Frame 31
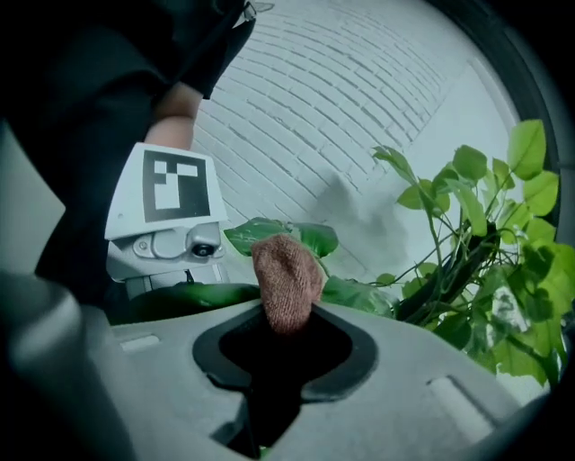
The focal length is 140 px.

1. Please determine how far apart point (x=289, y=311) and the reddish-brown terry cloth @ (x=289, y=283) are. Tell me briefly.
Roughly 1.8cm.
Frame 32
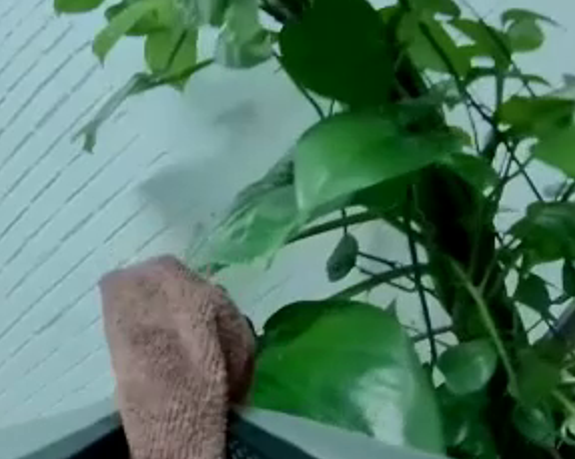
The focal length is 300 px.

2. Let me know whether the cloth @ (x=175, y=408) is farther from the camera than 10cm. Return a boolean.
False
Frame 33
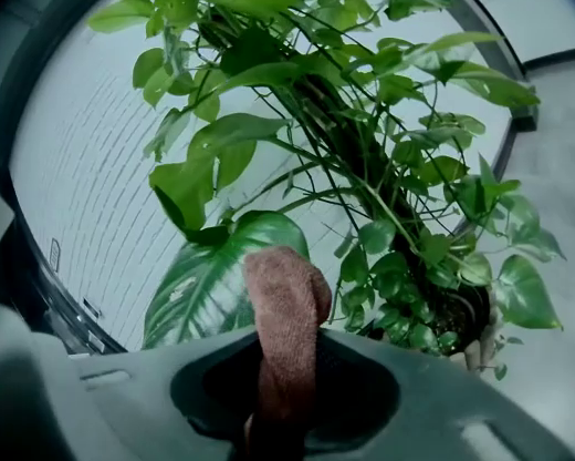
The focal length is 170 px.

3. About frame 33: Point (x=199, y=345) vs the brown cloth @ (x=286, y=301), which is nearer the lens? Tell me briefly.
point (x=199, y=345)
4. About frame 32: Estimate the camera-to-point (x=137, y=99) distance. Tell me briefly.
About 55.0cm.
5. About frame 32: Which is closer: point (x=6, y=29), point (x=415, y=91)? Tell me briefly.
Point (x=415, y=91), by the look of it.
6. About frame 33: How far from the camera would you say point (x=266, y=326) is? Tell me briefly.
Point (x=266, y=326) sits about 7.8cm away.
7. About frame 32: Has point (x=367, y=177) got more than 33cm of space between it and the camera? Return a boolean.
False
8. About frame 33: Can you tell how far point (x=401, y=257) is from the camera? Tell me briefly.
The camera is 30.9cm from point (x=401, y=257).
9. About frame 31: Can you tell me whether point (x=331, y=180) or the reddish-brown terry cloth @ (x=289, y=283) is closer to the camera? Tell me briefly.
The reddish-brown terry cloth @ (x=289, y=283) is closer.
